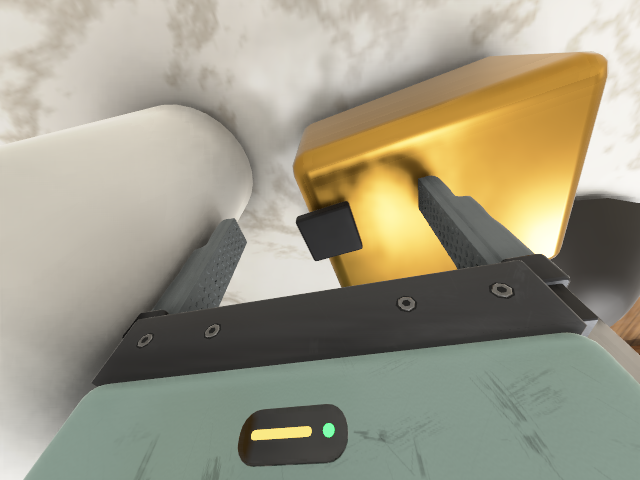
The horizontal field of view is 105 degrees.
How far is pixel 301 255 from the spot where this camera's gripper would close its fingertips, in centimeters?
15.5

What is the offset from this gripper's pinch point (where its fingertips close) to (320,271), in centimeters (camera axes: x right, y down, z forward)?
(-0.2, 5.7, 16.4)

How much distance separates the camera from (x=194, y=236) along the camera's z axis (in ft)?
0.437

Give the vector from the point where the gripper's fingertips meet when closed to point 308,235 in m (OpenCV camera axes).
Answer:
(-0.010, 0.014, 0.000)

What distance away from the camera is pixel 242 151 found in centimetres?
22.0

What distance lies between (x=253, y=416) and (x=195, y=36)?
9.50 inches

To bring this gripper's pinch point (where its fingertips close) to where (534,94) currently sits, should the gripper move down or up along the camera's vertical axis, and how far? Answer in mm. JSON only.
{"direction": "up", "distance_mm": 51}

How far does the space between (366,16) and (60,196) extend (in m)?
0.208

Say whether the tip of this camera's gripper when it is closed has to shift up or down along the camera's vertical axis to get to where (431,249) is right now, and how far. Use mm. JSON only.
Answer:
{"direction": "down", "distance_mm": 23}

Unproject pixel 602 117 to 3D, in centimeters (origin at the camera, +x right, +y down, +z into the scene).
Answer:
(23.9, -10.4, 20.8)

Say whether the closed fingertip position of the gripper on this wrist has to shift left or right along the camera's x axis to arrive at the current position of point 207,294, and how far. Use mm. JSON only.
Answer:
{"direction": "left", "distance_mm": 55}

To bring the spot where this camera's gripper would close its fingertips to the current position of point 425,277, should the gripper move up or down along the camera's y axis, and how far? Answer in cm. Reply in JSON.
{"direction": "down", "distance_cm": 2.6}

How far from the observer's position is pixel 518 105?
11.7cm

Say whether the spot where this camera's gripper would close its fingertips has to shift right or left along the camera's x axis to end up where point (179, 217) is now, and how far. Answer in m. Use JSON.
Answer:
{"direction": "left", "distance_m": 0.074}

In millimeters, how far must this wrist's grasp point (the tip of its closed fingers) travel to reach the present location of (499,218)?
108

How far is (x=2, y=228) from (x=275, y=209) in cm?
20.1

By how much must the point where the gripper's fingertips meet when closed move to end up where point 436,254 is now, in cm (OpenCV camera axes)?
(7.7, 2.7, 1.8)

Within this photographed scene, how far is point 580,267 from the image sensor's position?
24.4cm

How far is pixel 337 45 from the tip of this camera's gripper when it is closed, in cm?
13.2

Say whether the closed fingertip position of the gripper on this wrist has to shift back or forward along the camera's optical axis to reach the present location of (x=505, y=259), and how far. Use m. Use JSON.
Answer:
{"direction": "back", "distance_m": 0.076}
